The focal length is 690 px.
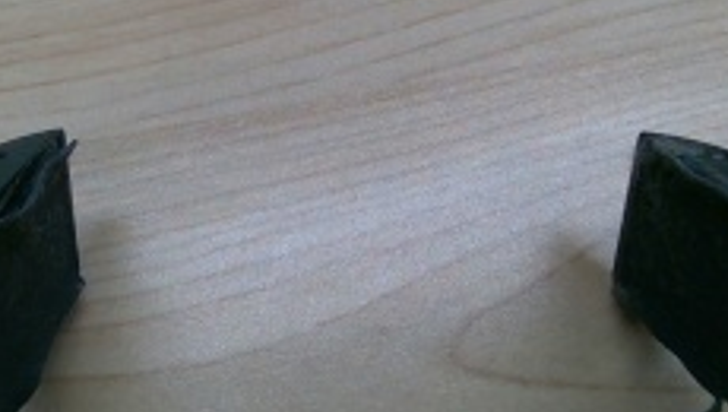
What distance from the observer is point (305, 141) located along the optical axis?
0.378 ft

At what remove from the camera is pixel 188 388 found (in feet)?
0.32

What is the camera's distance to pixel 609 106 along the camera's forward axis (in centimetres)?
12.3

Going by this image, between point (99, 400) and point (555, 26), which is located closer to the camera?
point (99, 400)

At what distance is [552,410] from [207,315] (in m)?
0.05

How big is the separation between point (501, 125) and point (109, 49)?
0.07 metres

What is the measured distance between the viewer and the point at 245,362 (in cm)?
10.1

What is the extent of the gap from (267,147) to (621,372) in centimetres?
6.3

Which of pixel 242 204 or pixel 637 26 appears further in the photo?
pixel 637 26

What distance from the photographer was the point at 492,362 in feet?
0.34

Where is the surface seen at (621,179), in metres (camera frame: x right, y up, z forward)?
(0.042, 0.005, 0.118)

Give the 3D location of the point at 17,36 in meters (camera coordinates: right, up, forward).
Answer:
(-0.064, 0.031, 0.117)

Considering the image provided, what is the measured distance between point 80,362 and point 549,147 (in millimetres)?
82

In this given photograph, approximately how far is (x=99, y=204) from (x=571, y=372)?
0.250ft

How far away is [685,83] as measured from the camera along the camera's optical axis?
4.97 inches

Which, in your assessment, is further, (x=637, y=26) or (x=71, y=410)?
(x=637, y=26)

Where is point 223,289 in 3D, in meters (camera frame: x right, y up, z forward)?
(-0.022, -0.013, 0.104)

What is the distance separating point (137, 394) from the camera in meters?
0.10

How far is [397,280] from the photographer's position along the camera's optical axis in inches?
4.24

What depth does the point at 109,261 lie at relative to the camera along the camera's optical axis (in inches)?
4.11

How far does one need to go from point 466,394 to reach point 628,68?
65mm
